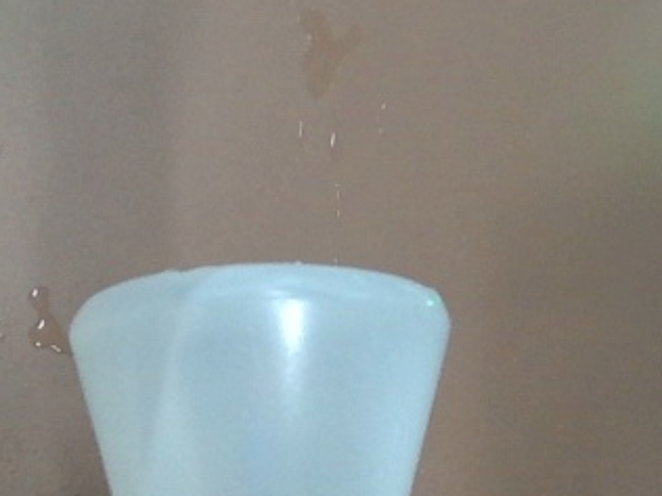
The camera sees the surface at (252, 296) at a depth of 5 inches.
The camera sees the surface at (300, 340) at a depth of 5 inches.
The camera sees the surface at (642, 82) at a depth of 20 inches.
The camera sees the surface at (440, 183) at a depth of 17 inches.
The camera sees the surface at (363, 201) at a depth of 16 inches.
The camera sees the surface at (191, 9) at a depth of 14 inches.
